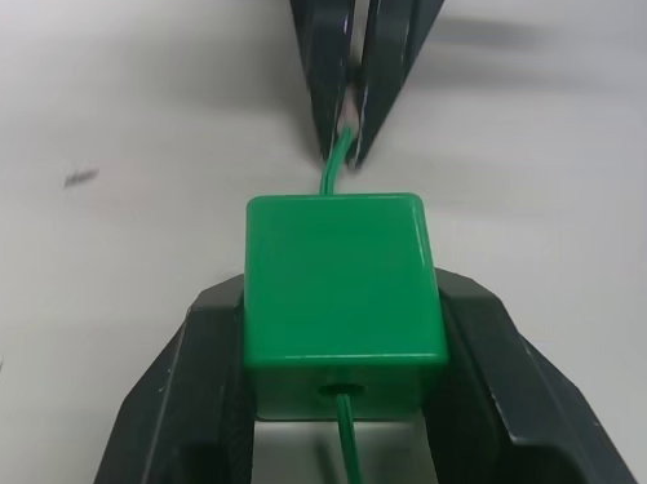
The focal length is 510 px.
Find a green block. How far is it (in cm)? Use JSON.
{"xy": [344, 318], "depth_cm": 7.2}
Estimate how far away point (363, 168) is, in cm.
11.8
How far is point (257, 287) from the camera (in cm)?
7.5
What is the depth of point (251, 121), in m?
0.125
